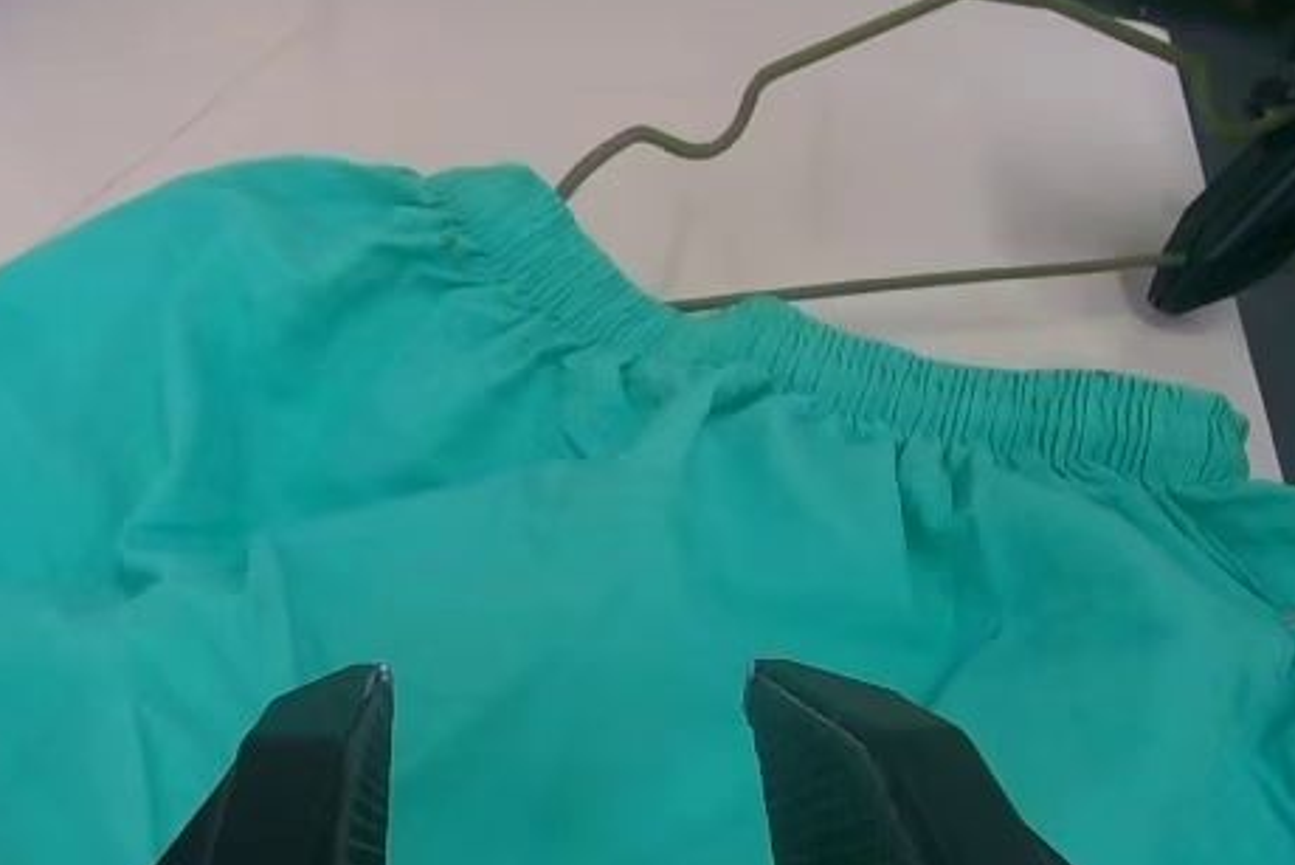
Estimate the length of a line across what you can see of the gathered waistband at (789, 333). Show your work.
Actual span ~ 20.4 cm
Endpoints: (456, 224), (1235, 479)
Span in pixels = sqrt((1235 - 456)**2 + (479 - 224)**2) = 820 px
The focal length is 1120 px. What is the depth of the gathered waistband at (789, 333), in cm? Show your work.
Depth = focal length * actual span / span in pixels = 1120 * 20.4 / 820 = 27.9 cm
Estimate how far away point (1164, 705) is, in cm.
20.7
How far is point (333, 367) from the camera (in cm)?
28.3
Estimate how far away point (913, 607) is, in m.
0.240
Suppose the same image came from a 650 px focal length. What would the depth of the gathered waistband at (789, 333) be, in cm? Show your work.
Depth = focal length * actual span / span in pixels = 650 * 20.4 / 820 = 16.2 cm
